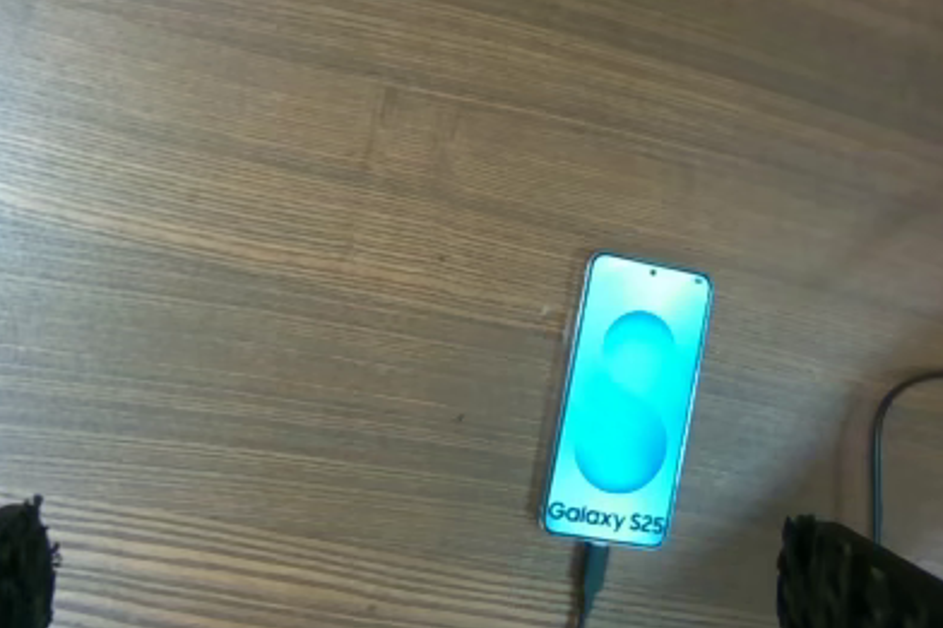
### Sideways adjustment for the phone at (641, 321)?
It comes to 0.108 metres right.

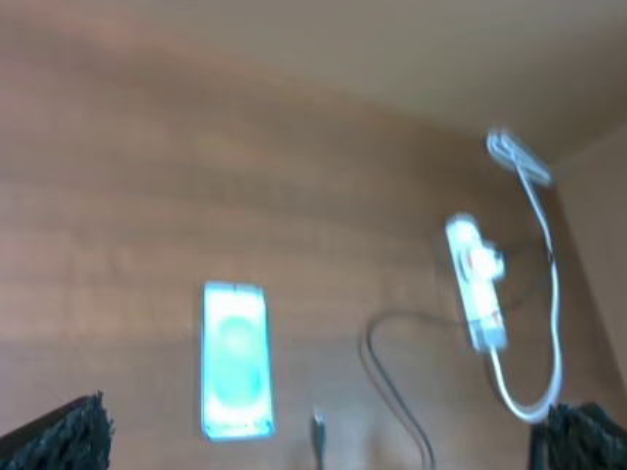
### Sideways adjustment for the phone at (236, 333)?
It comes to 0.105 metres left.

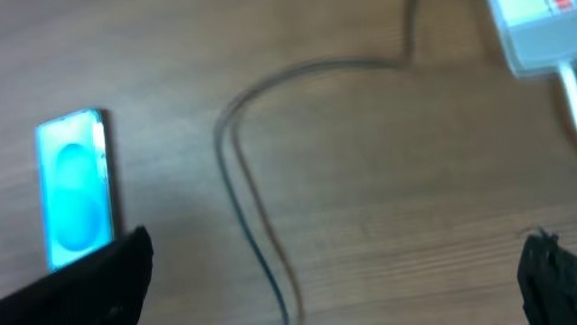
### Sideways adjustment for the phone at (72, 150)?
It comes to 0.237 metres left.

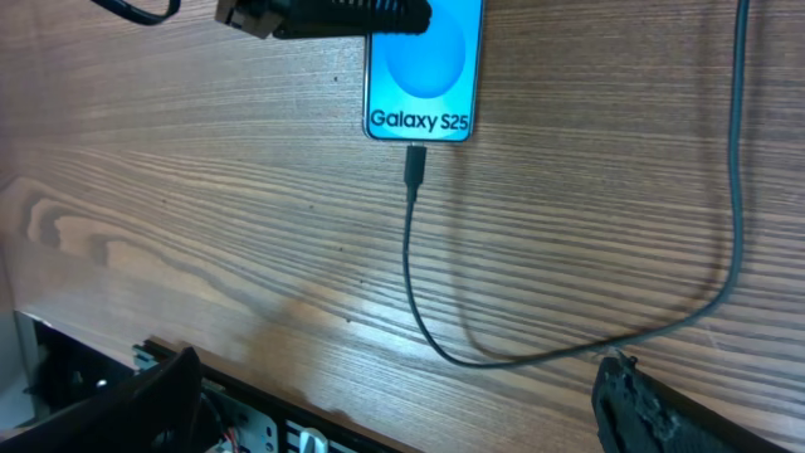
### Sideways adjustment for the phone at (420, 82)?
It comes to 0.012 metres right.

